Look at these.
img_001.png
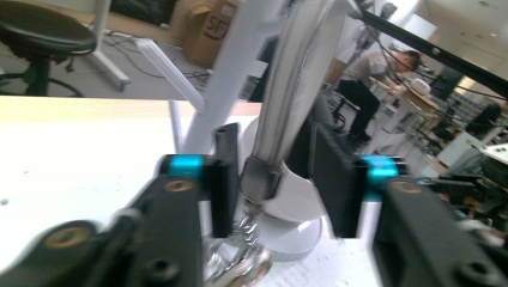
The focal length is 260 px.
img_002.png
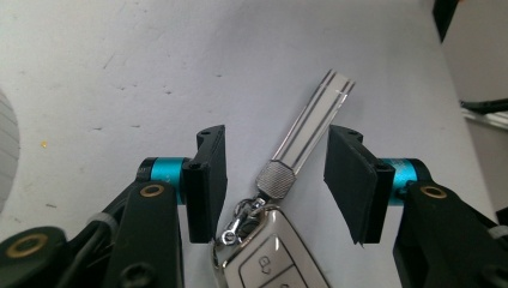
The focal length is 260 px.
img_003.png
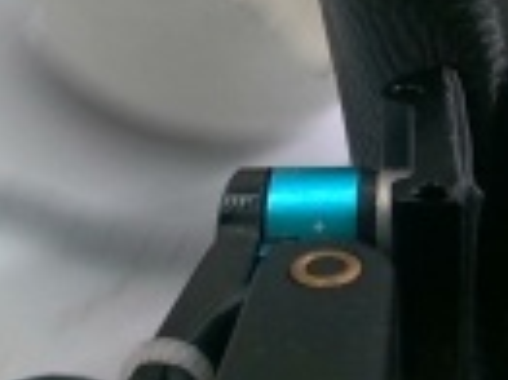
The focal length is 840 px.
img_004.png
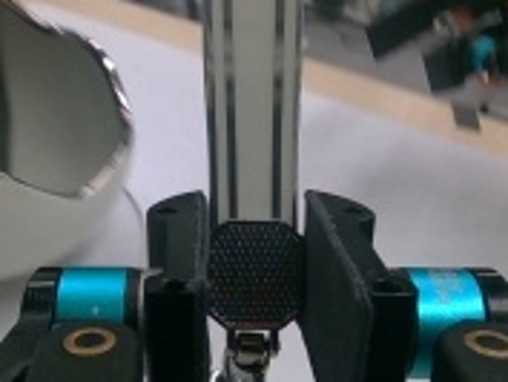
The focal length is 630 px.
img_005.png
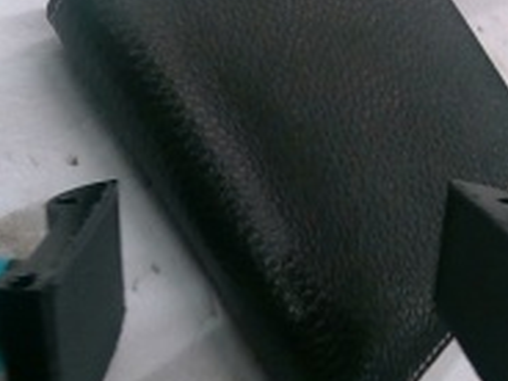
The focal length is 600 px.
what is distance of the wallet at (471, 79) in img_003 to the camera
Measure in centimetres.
10.7 centimeters

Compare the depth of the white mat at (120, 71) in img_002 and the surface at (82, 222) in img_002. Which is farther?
The white mat at (120, 71) in img_002

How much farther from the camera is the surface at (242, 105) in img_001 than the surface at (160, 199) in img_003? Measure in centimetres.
30.6 centimeters

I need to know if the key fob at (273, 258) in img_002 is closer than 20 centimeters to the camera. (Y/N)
Y

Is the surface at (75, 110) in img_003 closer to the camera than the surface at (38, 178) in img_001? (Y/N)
N

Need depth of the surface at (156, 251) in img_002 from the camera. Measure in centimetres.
5.1 centimeters

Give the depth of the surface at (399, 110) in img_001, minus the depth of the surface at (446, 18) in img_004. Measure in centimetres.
203.7 centimeters

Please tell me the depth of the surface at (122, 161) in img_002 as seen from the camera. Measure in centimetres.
13.0 centimeters

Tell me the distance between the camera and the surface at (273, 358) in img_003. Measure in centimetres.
6.5 centimeters

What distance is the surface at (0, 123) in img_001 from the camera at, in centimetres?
23.7 centimeters

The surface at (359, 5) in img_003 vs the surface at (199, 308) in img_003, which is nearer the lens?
The surface at (199, 308) in img_003

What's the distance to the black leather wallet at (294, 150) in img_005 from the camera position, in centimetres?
11.8 centimeters

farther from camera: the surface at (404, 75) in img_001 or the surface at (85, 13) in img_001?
The surface at (404, 75) in img_001

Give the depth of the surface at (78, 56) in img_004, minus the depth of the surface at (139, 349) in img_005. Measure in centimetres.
17.9 centimeters

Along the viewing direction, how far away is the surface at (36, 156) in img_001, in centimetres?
22.9 centimeters

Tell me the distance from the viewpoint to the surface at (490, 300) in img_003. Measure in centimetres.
10.4 centimeters

